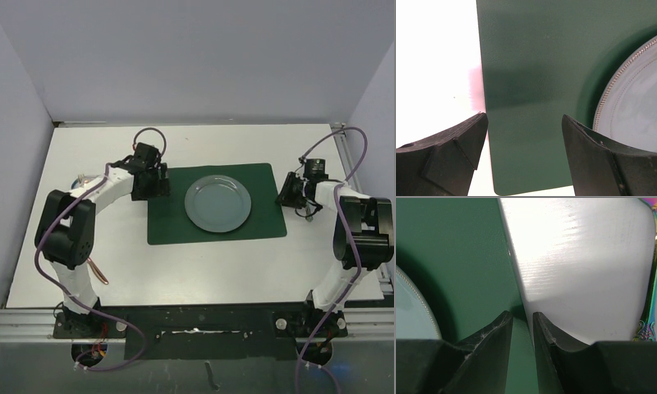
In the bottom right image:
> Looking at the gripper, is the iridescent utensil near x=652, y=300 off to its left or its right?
right
